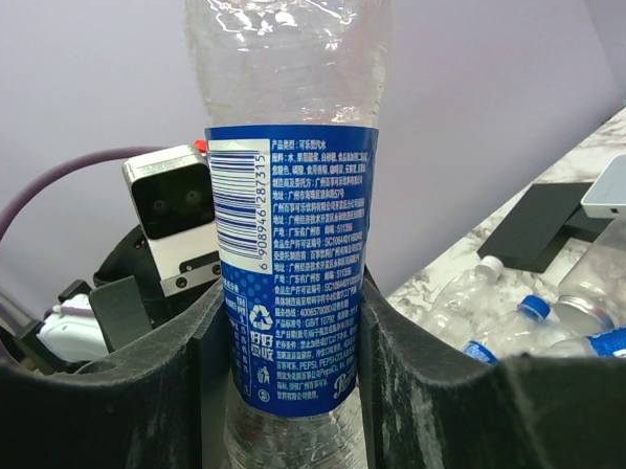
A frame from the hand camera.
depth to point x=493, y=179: 74.4 cm
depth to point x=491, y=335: 50.8 cm
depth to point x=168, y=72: 59.0 cm
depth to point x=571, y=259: 52.2 cm
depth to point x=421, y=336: 9.2 cm
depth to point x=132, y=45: 57.1 cm
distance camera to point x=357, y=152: 9.7 cm
